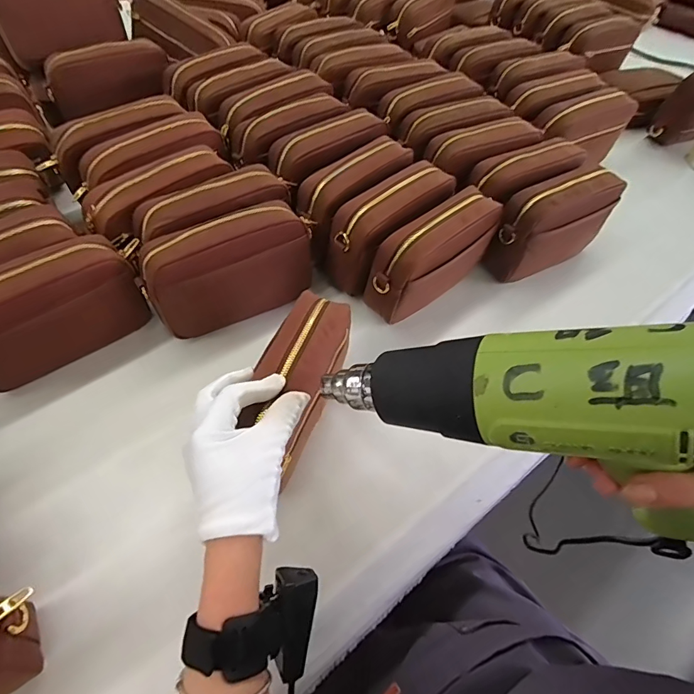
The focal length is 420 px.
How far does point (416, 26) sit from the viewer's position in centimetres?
83.3

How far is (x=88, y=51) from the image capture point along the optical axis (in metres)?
0.647

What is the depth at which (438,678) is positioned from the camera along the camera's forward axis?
0.386 meters

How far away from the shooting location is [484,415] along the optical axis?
0.804 feet

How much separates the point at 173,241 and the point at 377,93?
0.411m

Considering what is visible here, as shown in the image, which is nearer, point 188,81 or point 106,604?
point 106,604

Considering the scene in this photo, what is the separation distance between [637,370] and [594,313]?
824mm

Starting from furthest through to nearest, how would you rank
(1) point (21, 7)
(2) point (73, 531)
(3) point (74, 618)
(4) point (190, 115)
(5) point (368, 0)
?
(5) point (368, 0)
(1) point (21, 7)
(4) point (190, 115)
(2) point (73, 531)
(3) point (74, 618)

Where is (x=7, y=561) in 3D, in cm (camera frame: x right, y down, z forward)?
(-30.6, 19.4, 36.8)

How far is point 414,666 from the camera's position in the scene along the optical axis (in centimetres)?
41.6

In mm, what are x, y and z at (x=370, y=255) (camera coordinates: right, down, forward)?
(27, -107, 500)

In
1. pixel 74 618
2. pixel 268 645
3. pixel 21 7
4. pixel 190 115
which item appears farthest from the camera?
pixel 21 7

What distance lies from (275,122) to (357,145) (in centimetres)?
12.8

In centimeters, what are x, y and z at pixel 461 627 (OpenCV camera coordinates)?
(12.3, 30.2, 45.5)

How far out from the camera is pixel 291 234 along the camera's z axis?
47.6 cm

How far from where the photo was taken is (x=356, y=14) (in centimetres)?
83.1

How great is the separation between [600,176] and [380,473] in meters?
0.468

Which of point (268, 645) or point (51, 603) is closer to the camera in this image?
point (268, 645)

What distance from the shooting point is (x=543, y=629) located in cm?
47.4

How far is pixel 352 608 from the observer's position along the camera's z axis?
0.391m

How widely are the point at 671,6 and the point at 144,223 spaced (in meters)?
1.346

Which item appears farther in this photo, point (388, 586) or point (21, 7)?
point (21, 7)

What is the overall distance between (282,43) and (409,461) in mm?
726
